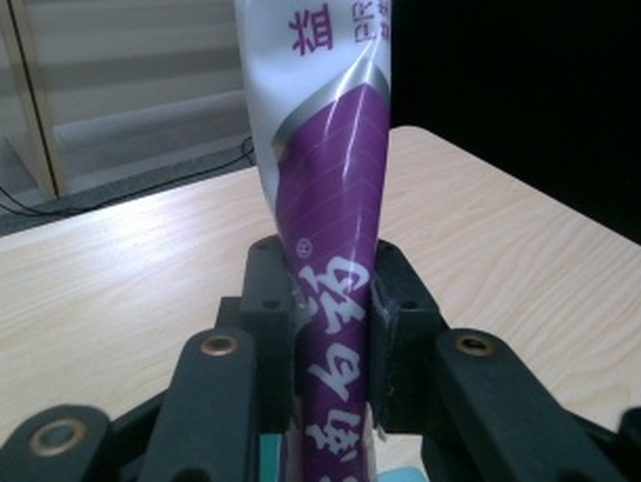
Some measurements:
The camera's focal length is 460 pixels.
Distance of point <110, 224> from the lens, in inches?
Roughly 14.6 inches from the viewpoint.
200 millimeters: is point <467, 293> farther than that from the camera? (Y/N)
Y.
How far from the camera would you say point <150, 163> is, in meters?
Approximately 1.655 meters.
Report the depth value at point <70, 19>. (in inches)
Roughly 43.5 inches.
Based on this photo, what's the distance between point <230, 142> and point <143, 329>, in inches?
Close to 64.0 inches.
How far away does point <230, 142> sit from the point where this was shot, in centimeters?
Its depth is about 183.5 centimeters.
